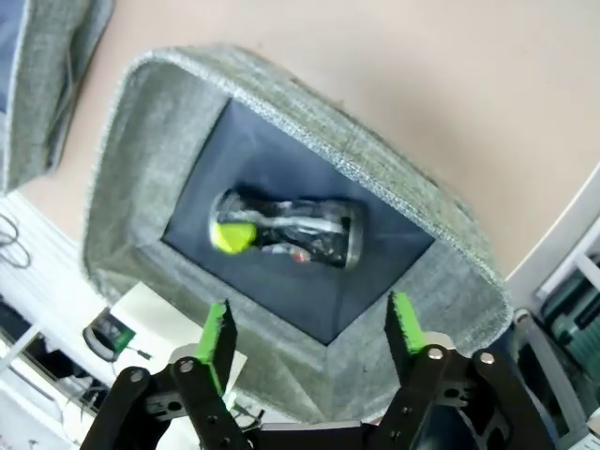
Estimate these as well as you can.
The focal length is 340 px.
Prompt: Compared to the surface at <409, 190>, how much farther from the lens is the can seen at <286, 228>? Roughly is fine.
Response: About 8 cm

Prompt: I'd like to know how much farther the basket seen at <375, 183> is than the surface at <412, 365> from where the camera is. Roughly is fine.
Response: About 7 cm

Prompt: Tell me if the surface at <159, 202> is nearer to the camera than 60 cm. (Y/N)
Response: Y

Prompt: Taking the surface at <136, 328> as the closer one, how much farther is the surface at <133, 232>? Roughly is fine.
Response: About 4 cm

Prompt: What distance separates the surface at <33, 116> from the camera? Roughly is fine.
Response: About 23 cm

